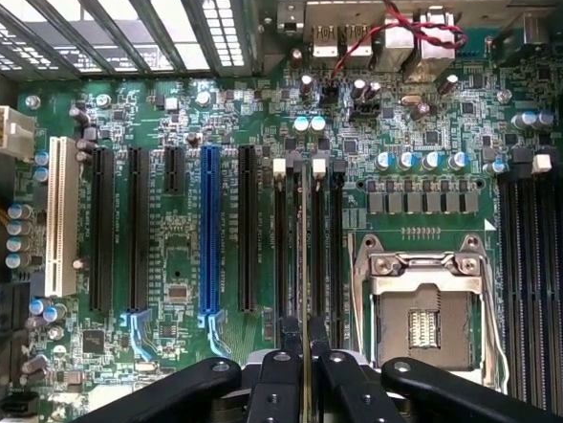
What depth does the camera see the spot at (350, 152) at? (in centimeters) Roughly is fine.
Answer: 21 centimeters
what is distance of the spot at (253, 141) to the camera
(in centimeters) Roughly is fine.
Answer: 21 centimeters
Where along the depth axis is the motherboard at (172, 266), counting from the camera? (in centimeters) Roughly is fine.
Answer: 21 centimeters
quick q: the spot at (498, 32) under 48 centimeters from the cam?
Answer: Yep
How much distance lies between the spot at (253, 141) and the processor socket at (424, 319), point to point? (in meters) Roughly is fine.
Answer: 0.14 meters
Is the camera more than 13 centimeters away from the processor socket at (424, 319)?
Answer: Yep
